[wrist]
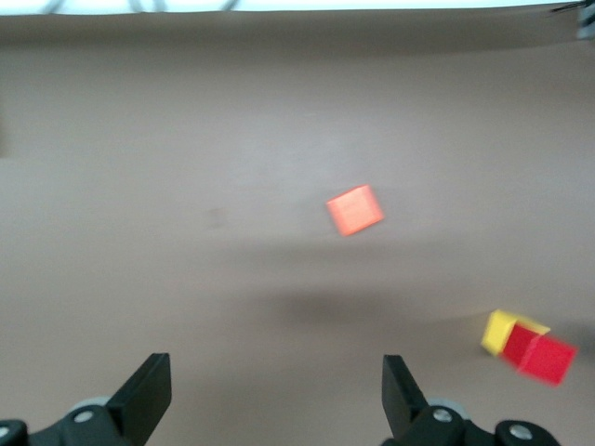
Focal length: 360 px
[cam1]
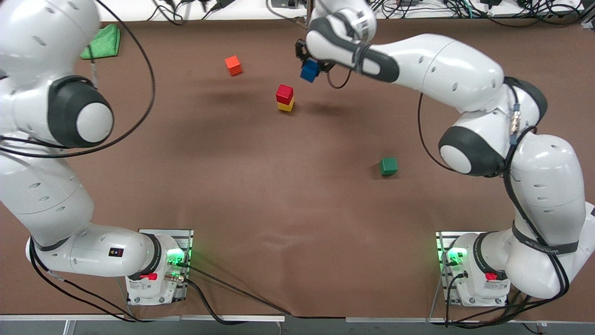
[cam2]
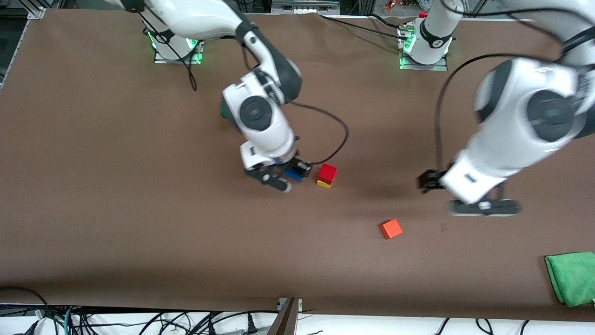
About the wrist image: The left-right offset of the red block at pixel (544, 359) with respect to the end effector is 29.3 cm right.
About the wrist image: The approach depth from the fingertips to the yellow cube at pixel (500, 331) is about 30.6 cm.
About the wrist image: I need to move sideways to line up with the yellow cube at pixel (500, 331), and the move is 27.7 cm right.
